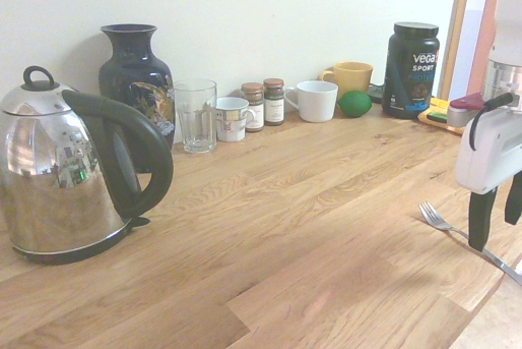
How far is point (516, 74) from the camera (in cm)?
40.3
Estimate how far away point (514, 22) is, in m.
0.392
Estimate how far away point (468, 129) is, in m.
0.404
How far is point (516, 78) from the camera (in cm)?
40.4
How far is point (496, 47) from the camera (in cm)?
42.2
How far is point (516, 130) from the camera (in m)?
0.422
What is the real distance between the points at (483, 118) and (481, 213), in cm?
13.0
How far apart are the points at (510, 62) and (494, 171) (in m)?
0.115
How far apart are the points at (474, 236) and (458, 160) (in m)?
0.126
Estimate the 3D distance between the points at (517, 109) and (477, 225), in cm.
14.5
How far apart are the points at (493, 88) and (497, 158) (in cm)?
7.9
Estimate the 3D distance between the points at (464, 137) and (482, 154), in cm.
2.5
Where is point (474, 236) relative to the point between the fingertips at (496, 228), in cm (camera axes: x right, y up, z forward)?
-4.0, -0.4, -3.0
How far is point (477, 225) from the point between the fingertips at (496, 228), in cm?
5.9
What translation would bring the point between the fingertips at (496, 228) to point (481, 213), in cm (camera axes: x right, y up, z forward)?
-4.1, 2.9, -5.4
